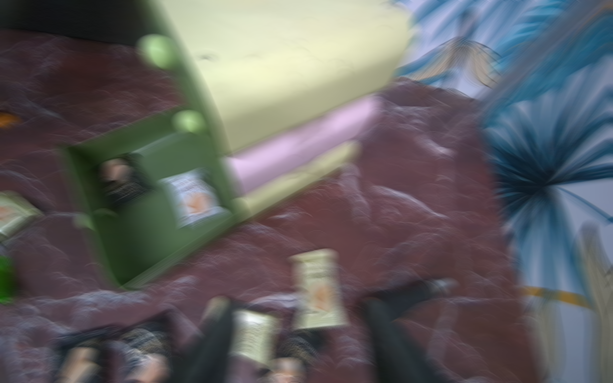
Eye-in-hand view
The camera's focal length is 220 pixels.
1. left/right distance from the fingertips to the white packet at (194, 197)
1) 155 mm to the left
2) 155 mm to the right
1
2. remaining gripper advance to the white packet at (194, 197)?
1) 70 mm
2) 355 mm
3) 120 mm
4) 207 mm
4
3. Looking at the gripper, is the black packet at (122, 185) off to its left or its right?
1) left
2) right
1
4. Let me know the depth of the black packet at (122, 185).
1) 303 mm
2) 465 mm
1
